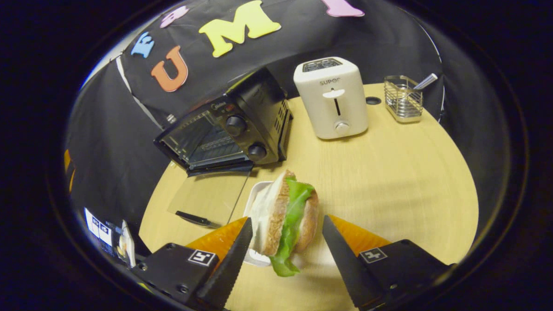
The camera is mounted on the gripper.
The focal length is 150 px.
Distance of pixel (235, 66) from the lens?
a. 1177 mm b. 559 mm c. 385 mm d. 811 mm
b
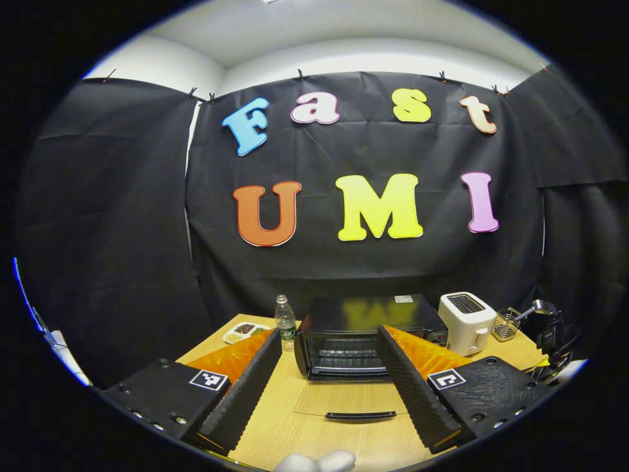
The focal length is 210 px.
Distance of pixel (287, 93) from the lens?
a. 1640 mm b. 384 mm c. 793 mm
c
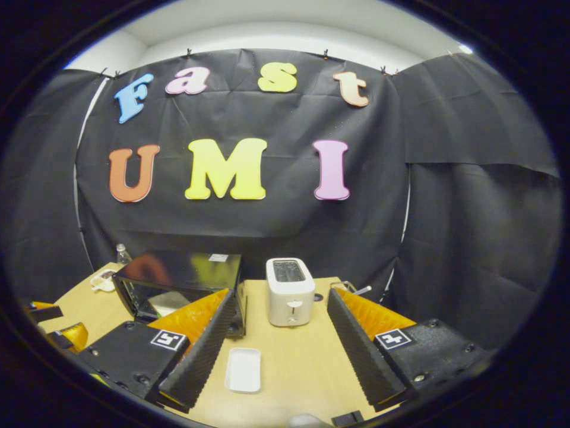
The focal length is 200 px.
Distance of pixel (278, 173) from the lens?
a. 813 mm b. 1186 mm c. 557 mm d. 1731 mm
a
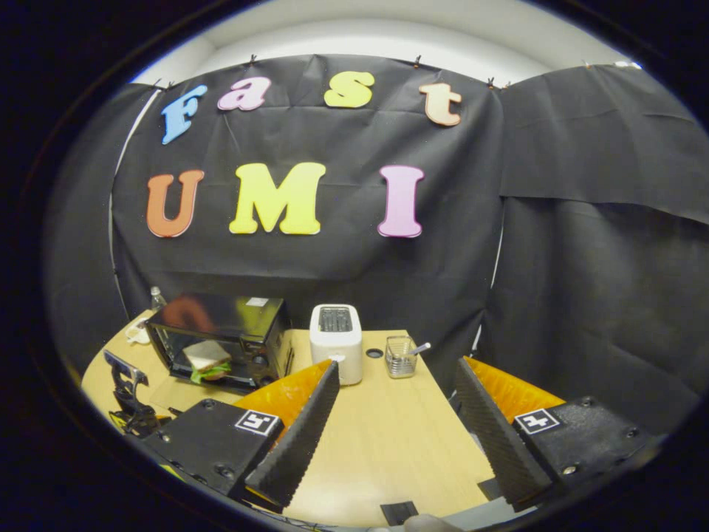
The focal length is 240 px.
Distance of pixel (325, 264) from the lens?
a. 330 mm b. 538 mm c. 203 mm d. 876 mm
d
